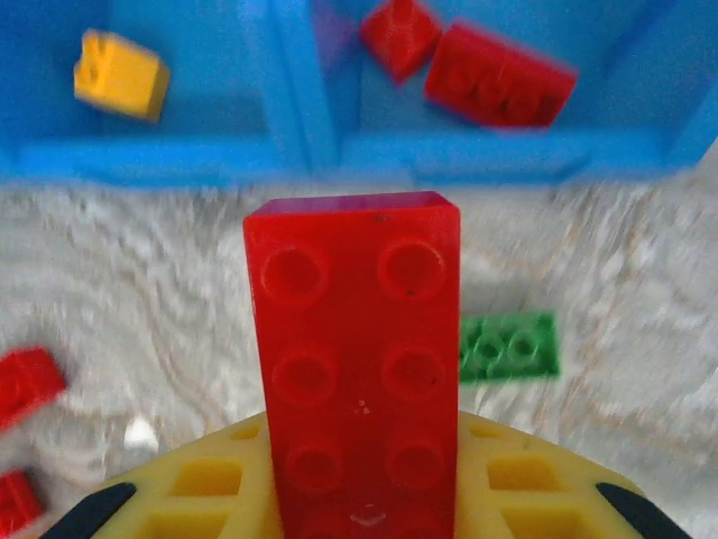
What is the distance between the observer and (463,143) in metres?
0.18

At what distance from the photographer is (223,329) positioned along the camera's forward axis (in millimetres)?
246

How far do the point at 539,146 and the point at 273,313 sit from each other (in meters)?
0.15

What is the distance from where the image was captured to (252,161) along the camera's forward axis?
0.19m

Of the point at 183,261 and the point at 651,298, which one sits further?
the point at 183,261

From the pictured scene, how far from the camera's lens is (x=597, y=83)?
22.3 centimetres

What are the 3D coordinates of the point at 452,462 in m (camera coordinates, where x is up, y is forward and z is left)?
(-0.031, 0.070, -0.015)

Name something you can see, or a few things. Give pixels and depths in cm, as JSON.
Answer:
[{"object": "long red studded brick", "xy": [353, 359], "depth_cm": 6.4}]

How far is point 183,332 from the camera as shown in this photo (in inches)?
9.78

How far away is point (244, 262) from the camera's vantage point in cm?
24.6

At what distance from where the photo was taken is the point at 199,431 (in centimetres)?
24.5

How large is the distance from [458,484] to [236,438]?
0.04 metres

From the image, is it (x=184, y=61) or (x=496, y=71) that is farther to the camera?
(x=184, y=61)

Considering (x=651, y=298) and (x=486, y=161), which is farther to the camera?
(x=651, y=298)

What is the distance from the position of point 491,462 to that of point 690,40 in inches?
6.69

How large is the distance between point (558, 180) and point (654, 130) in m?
0.04

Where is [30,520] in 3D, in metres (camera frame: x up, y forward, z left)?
(-0.136, 0.237, 0.180)

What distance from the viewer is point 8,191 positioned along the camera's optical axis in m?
0.27
